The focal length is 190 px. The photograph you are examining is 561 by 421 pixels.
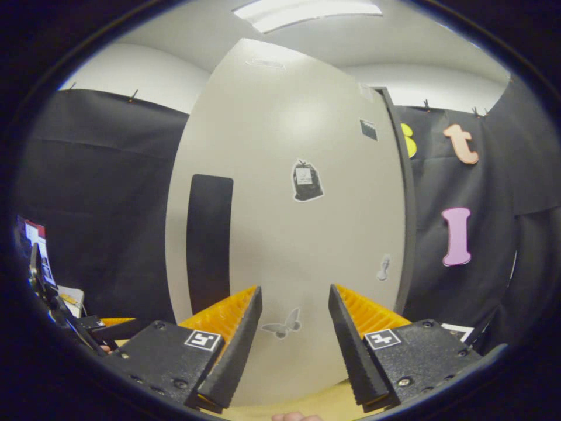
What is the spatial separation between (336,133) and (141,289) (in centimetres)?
104.7

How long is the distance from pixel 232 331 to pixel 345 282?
17.0 centimetres

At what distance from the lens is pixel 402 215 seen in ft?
0.897

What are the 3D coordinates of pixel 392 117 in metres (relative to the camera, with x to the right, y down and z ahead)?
(0.233, -0.227, 0.295)

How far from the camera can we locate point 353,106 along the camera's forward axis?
25.2 cm

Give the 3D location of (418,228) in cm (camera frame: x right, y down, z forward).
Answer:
(56.7, 8.0, 60.9)

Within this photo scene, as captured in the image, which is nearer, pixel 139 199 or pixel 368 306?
pixel 368 306

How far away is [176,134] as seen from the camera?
92.2 centimetres

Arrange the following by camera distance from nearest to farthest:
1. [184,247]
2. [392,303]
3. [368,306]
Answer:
[368,306]
[184,247]
[392,303]

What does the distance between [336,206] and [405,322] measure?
0.526 feet

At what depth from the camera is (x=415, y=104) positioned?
2.203 feet

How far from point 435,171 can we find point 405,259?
64.7cm

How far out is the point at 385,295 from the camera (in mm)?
244

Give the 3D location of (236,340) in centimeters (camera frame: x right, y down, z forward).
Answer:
(-2.3, 7.4, 7.1)

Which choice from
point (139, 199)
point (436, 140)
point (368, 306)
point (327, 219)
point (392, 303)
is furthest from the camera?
point (139, 199)

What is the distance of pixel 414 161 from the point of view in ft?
2.159

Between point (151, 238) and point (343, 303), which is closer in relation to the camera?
point (343, 303)

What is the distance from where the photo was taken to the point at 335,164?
214mm

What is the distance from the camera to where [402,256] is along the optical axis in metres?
0.266

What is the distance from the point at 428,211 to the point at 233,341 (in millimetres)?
831

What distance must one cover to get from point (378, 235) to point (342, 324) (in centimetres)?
18.7

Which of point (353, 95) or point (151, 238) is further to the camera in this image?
point (151, 238)

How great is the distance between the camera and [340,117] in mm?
232
